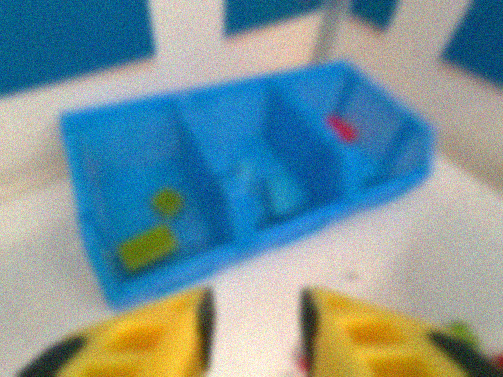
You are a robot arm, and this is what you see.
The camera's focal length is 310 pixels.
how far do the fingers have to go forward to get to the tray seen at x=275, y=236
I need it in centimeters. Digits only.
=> 23.1
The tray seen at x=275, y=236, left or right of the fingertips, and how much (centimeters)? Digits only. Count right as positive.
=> 2.4
